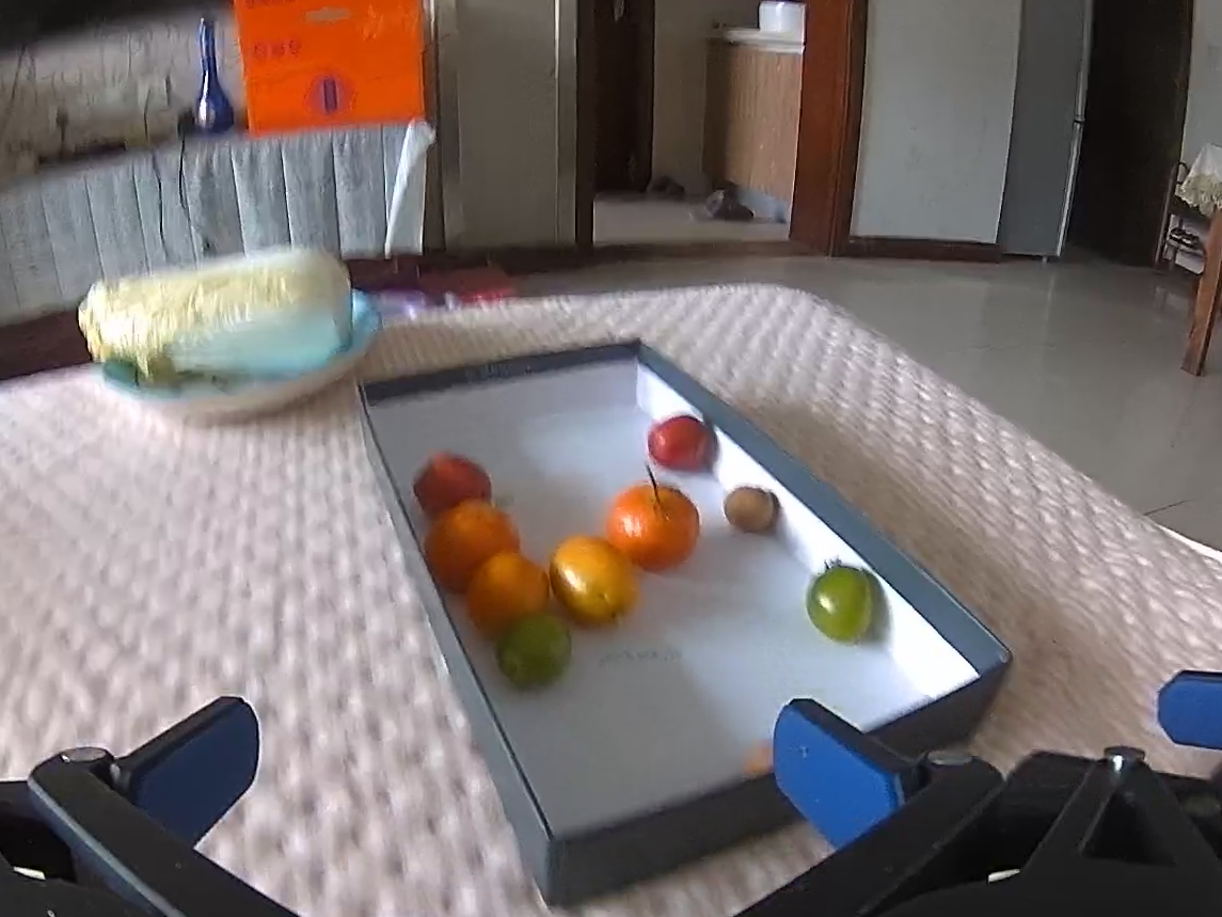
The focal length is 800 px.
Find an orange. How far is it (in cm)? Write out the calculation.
Position in the image: (469, 532)
Endpoints: (429, 570), (504, 513)
Apparent size = √((504 - 429)² + (570 - 513)²) = 94 px
True size ≈ 3.9 cm
Distance = focal length × true size / apparent size = 800 × 3.9 / 94 = 33.2 cm
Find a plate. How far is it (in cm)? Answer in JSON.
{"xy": [208, 401], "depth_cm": 46.0}
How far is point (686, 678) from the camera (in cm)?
29.1
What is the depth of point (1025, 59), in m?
2.231
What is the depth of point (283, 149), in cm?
156.9
